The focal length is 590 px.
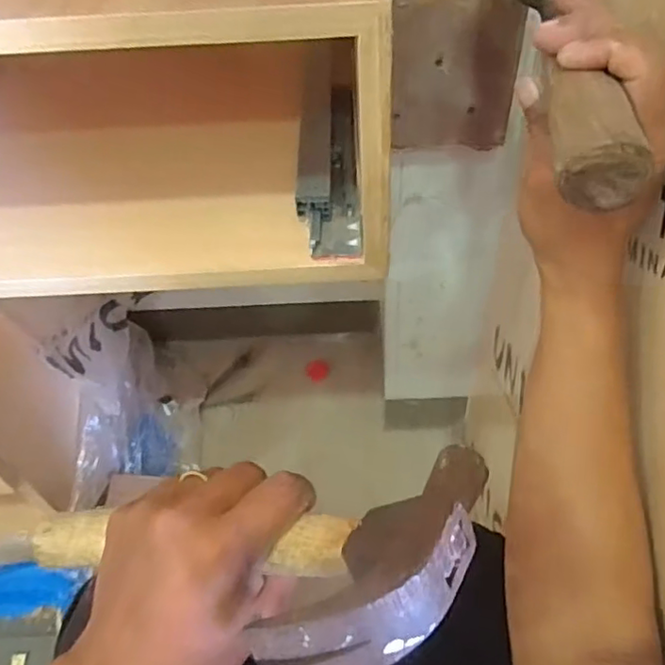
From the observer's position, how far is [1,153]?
602 millimetres

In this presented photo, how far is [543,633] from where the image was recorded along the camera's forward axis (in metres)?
0.346

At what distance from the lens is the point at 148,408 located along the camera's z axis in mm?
1123

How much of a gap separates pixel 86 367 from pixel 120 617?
0.681 metres

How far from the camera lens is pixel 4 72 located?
0.618m

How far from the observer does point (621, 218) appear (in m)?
0.299

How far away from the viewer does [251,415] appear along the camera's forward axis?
3.753 feet

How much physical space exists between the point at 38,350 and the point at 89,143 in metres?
0.319

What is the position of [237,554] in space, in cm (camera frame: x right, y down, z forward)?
(-4.1, 9.8, 26.7)

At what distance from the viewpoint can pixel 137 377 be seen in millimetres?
1143

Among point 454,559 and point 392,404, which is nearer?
point 454,559

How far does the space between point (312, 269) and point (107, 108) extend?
1.021ft

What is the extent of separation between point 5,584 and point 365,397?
0.660 metres

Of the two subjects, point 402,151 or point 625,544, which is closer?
point 625,544

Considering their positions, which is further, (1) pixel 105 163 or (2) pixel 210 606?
(1) pixel 105 163

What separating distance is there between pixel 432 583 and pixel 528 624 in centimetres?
17.2

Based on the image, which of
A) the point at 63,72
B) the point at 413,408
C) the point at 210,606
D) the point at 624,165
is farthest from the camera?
the point at 413,408

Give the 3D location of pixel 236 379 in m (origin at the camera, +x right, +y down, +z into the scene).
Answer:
(-0.186, 0.091, 1.185)

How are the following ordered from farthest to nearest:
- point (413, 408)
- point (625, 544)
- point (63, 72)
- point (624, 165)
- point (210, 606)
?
point (413, 408), point (63, 72), point (625, 544), point (210, 606), point (624, 165)

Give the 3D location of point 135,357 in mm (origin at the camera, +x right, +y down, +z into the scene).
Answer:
(-370, 46, 1142)

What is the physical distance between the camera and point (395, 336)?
2.930ft

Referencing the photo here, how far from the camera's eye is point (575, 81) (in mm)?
270

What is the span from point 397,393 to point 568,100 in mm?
753
